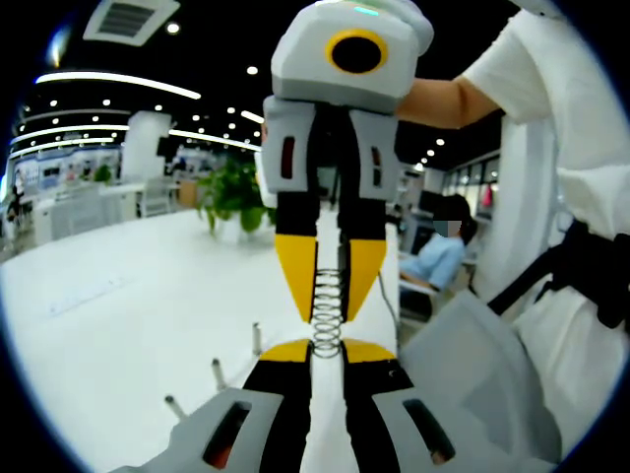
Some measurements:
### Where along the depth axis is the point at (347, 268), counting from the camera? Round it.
Roughly 0.11m

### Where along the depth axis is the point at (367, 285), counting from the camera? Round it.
Roughly 0.11m

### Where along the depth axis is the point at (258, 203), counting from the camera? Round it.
Roughly 0.64m

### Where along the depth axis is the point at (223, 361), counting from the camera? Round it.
Roughly 0.24m

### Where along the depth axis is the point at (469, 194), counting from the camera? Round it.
Roughly 3.95m

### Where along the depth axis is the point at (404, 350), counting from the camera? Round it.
Roughly 0.31m

